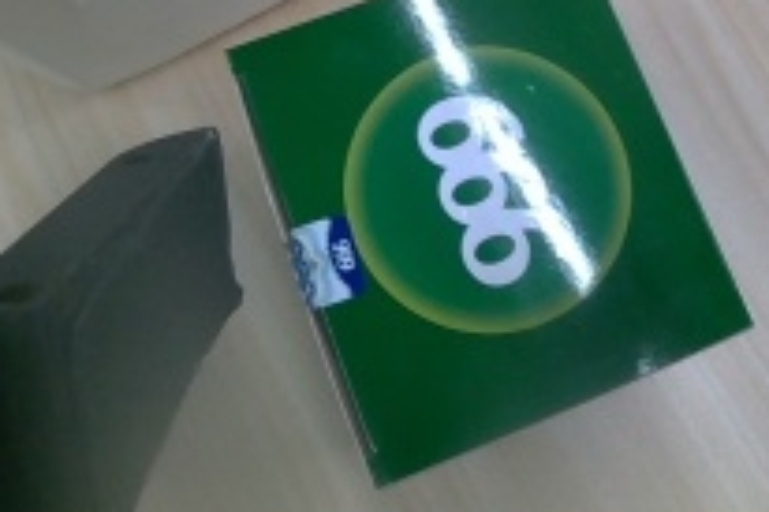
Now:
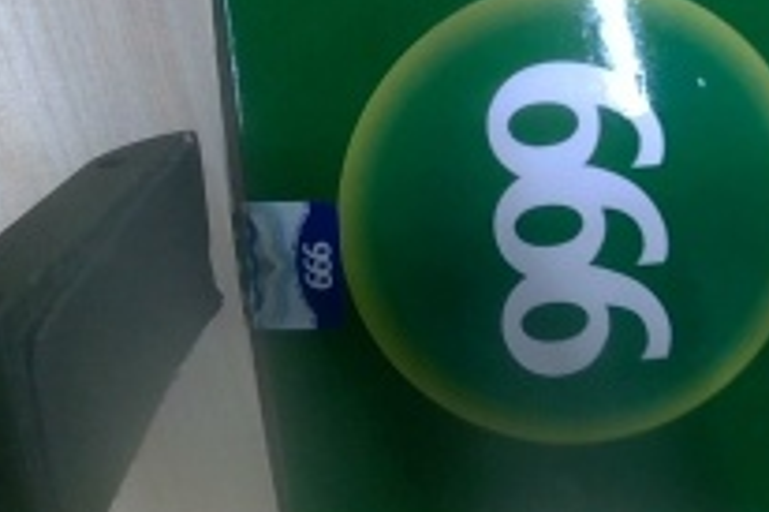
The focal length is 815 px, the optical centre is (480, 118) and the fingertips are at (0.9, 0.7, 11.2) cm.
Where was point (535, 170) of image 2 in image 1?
[454, 161]
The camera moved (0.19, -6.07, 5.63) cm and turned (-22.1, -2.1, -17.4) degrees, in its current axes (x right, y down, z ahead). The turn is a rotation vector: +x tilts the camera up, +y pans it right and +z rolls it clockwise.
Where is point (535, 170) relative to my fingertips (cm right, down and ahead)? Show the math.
In image 1: (454, 161)
Lens distortion: small
With the camera's turn undone = (454, 161) rotated by (22.1, 2.1, 17.4) degrees = (521, -165)
Shift in y = -165 - 170 = -335 px
Pixels from centre = -165 - 118 = -283 px
Depth = (focal length * move down - pixels from centre * move ahead) / shift = (815 * (-6.07) - (-283) * 5.63) / (-335) = (-4947.05 - (-1593.29)) / (-335) = -3353.76 / (-335) = 10.0 cm
Right of the camera = (x - centre x) * depth / focal length = (535 - 480) * 10.0 / 815 = 0.7 cm
Down from the camera = (y - centre y) * depth / focal length = (170 - 118) * 10.0 / 815 = 0.6 cm
From the fingertips = (right, down, depth) - fingertips = (0.7, 0.6, 10.0) - (0.9, 0.7, 11.2) = (-0.2, -0.1, -1.2) cm
Is that point where the fingertips would close? yes
